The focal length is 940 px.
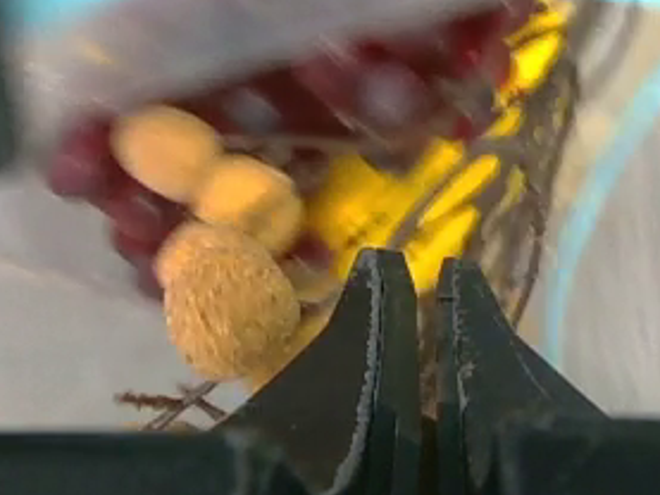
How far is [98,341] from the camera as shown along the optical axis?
1.374 feet

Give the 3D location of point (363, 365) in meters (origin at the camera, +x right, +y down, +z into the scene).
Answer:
(0.004, 0.012, 0.099)

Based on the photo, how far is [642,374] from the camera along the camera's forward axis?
1.169ft

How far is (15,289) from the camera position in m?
0.42

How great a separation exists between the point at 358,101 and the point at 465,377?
0.408 ft

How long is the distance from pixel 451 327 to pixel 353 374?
18mm

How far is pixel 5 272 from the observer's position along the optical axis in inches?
16.71

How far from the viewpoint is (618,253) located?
0.35 meters

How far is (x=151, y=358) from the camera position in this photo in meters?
0.41

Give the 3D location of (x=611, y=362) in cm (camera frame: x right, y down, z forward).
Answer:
(10.9, 4.5, 35.9)

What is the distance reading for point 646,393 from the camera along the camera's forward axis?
0.36 metres

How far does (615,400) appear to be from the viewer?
361mm

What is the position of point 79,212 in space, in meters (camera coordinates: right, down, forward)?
(-0.104, -0.015, 0.407)

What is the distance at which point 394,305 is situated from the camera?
0.393 ft
